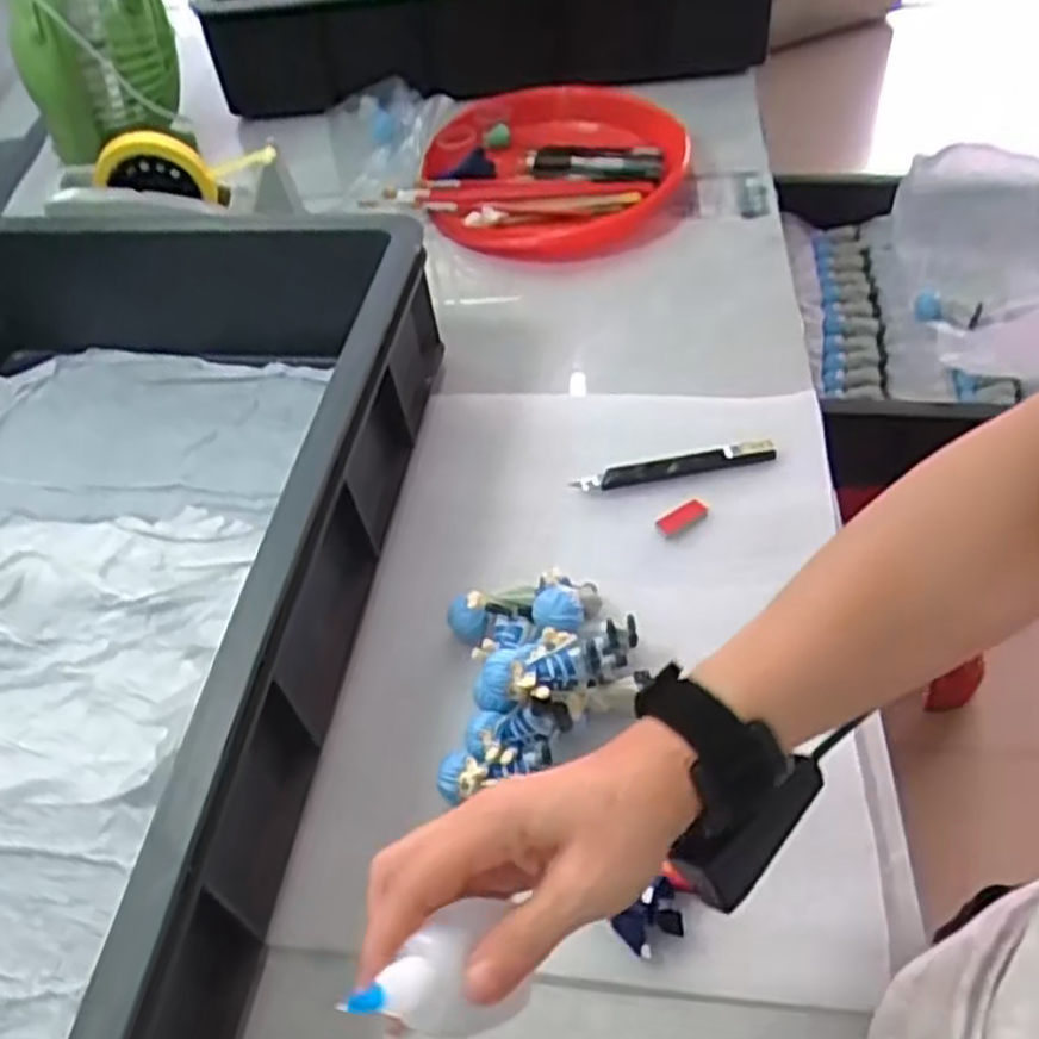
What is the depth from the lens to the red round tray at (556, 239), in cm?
91.6
